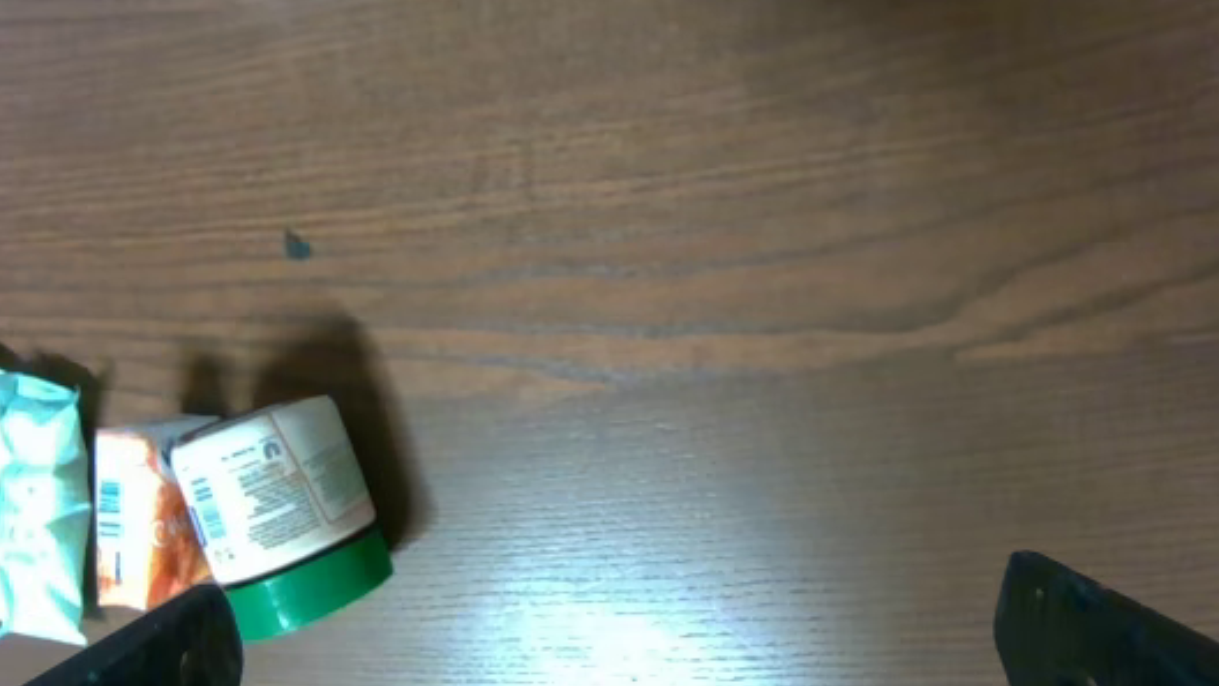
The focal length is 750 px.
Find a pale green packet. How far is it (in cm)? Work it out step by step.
Position in the image: (12, 504)
Edges: (6, 632), (13, 375)
Size in the image = √((13 - 6)² + (632 - 375)²) = 257 px
Physical size ≈ 12.5 cm
Distance = focal length · physical size / size in the image = 750 · 12.5 / 257 = 36.5 cm
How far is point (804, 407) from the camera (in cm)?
30.9
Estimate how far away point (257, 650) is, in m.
0.358
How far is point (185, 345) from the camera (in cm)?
35.4
